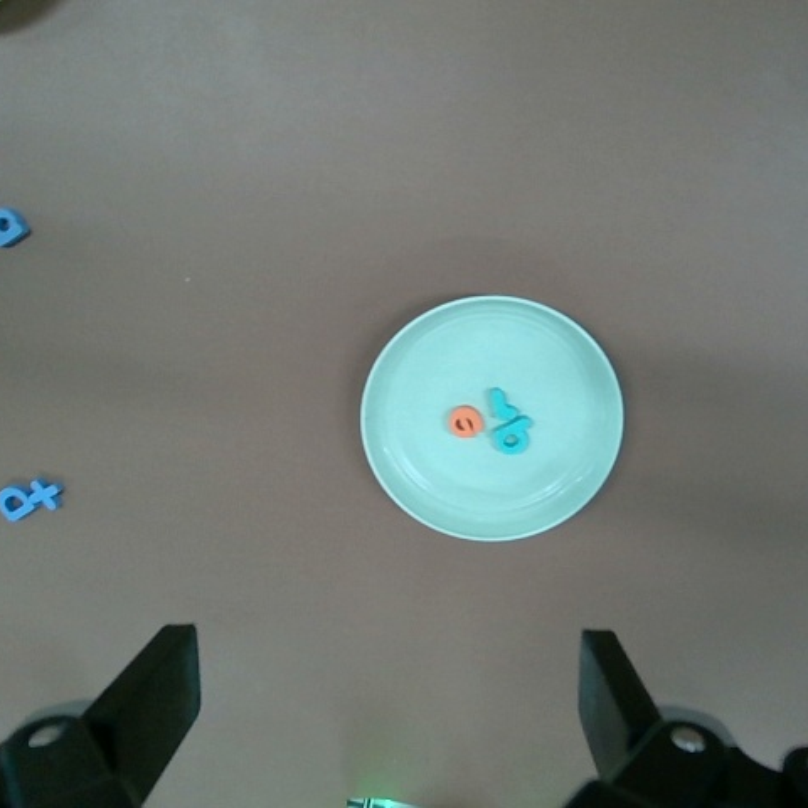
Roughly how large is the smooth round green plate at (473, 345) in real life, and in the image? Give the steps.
True size: about 19.8 cm
Edges: (361, 419), (621, 419)
Size in the image = 621 - 361 = 260 px
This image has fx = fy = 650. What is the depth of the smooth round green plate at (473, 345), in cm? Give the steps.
Distance = focal length * true size / size in the image = 650 * 19.8 / 260 = 49.5 cm
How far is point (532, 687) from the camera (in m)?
0.599
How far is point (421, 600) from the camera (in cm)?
58.0
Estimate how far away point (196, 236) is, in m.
0.495
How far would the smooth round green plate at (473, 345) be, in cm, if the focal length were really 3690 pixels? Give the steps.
Distance = focal length * true size / size in the image = 3690 * 19.8 / 260 = 281.0 cm
